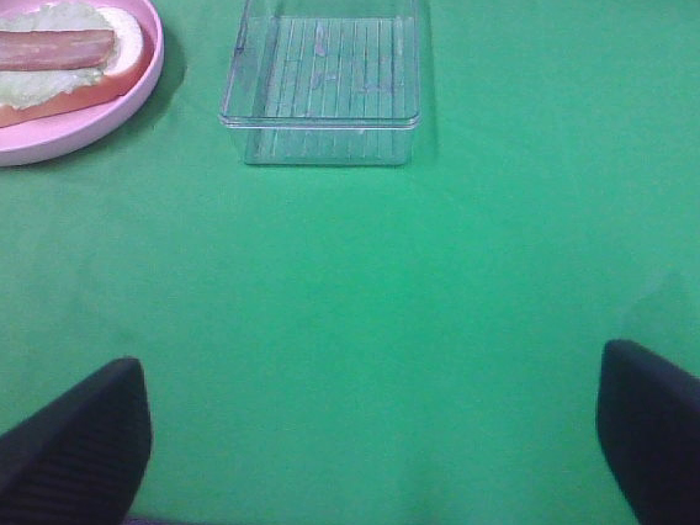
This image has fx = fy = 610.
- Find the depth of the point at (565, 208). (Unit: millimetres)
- Somewhere near 412 millimetres.
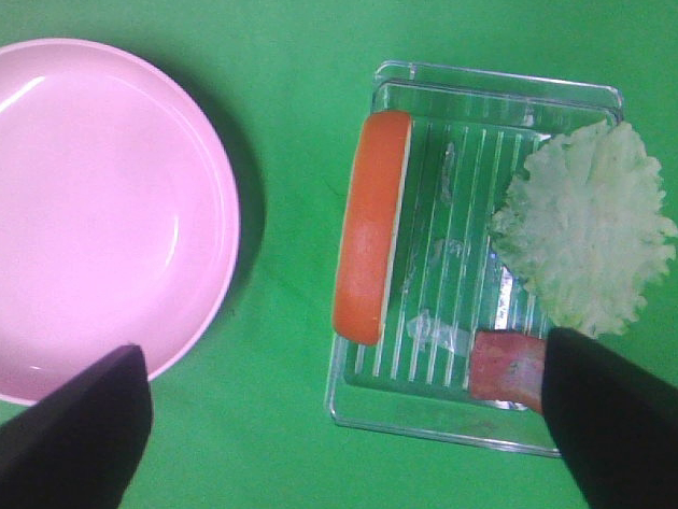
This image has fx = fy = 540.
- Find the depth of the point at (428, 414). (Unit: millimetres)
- Somewhere near 340 millimetres.
